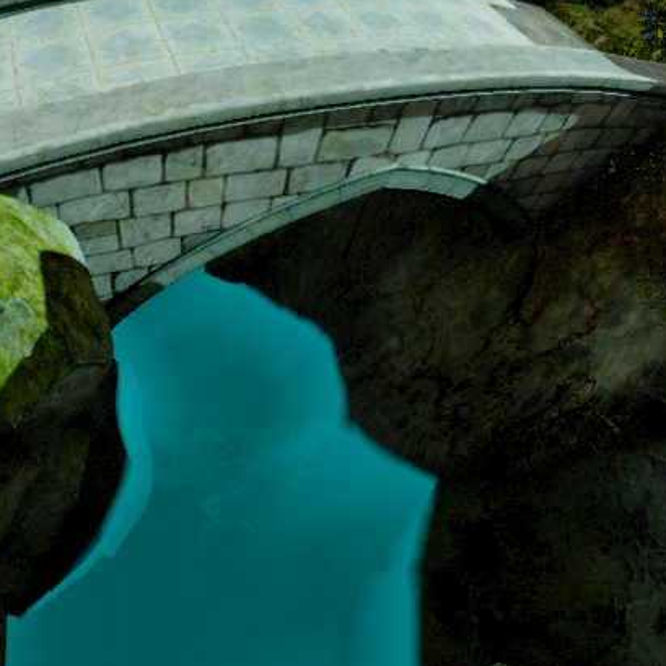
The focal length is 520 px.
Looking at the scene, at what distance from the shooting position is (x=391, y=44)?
687cm

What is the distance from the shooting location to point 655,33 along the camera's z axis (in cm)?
966

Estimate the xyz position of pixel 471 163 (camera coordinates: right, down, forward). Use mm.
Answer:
(2078, -2621, 7995)

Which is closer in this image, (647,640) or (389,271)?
(647,640)

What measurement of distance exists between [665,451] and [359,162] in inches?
287

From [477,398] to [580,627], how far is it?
4047mm

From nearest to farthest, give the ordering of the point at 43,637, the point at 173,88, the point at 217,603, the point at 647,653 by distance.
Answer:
the point at 173,88, the point at 647,653, the point at 43,637, the point at 217,603

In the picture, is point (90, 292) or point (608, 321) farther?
point (608, 321)

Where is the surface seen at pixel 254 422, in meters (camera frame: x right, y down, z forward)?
(-2.22, 2.39, 14.59)

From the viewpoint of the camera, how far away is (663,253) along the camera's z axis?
9.85 metres

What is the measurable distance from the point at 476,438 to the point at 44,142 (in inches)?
400

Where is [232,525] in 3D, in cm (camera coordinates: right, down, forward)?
(-253, 458, 1310)

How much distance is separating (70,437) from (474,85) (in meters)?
6.44

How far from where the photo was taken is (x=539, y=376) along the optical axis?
10898 millimetres

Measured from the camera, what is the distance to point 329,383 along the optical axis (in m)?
13.7

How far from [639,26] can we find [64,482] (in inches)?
475

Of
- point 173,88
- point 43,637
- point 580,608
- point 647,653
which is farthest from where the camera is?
point 43,637

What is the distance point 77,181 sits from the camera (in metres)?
5.14

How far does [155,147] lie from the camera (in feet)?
17.1

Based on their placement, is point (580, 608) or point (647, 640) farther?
point (580, 608)

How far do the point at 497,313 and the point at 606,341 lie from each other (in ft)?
6.43

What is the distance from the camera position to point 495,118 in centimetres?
730

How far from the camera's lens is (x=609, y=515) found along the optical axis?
412 inches
